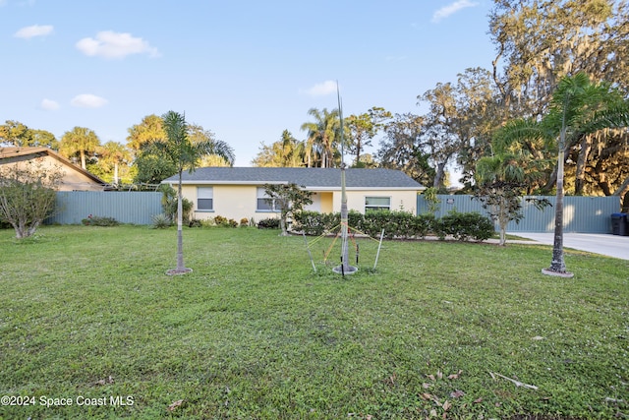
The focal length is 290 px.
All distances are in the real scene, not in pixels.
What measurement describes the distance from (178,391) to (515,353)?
10.2 ft

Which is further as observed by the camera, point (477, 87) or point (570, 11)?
point (477, 87)

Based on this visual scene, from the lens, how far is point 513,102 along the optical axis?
18422mm

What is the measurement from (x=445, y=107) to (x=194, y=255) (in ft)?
74.3

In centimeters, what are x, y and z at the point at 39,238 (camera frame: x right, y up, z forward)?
(-917, -95, 972)

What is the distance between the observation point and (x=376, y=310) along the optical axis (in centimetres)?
398

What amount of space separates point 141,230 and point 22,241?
407 centimetres

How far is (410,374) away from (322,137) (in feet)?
75.5

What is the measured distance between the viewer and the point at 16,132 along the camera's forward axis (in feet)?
93.8

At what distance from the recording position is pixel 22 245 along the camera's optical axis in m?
8.74

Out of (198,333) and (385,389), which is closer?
(385,389)

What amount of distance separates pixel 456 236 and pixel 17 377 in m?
11.2

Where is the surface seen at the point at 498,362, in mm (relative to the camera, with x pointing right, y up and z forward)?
(1719, -1421, 2715)

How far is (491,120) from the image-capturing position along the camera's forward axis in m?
18.3

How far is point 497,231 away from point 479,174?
13.9 ft

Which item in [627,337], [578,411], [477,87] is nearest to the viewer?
[578,411]

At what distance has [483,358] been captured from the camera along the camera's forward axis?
2.78 metres

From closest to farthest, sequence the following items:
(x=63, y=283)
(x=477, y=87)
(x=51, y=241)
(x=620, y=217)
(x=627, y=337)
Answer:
(x=627, y=337), (x=63, y=283), (x=51, y=241), (x=620, y=217), (x=477, y=87)

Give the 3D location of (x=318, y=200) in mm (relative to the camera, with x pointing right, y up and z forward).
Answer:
(238, 529, 15672)

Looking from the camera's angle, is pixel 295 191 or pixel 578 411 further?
pixel 295 191

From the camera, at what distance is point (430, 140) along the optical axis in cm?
2470

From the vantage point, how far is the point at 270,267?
6383 millimetres

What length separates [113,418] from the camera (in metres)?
2.04
